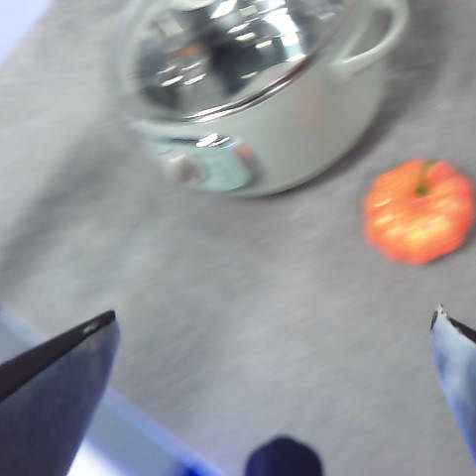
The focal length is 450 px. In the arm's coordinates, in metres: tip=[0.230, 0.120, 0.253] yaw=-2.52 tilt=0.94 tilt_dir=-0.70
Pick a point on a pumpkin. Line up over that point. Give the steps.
Pumpkin: at (419, 210)
Where the gripper would land: (376, 427)
Gap right in the picture: about 0.054 m
Gap up in the picture: about 0.143 m
Picture right, in the arm's axes = (cos(yaw), sin(yaw)) = (cos(-2.52), sin(-2.52)) = (-0.813, -0.582)
Picture up, in the arm's axes = (-sin(yaw), cos(yaw)) = (0.582, -0.813)
Move = gap right * picture right + gap up * picture up = 0.054 * (-0.813, -0.582) + 0.143 * (0.582, -0.813) = (0.039, -0.148) m
New position = tip + move = (0.230, 0.120) + (0.039, -0.148) = (0.269, -0.028) m
Distance to move = sqrt(0.039^2 + (-0.148)^2) = 0.153 m
Lined up before the move (within 0.02 m)? 0.153 >= 0.02, so no
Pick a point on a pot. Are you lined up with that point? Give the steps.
Pot: at (279, 130)
Where the gripper would land: (376, 427)
Gap right in the picture: about -0.042 m
Gap up in the picture: about 0.207 m
Picture right, in the arm's axes = (cos(yaw), sin(yaw)) = (cos(-2.52), sin(-2.52)) = (-0.813, -0.582)
Picture up, in the arm's axes = (-sin(yaw), cos(yaw)) = (0.582, -0.813)
Move = gap right * picture right + gap up * picture up = -0.042 * (-0.813, -0.582) + 0.207 * (0.582, -0.813) = (0.155, -0.144) m
New position = tip + move = (0.230, 0.120) + (0.155, -0.144) = (0.385, -0.024) m
Distance to move = sqrt(0.155^2 + (-0.144)^2) = 0.212 m
Lined up (within 0.02 m)? 0.212 >= 0.02, so no
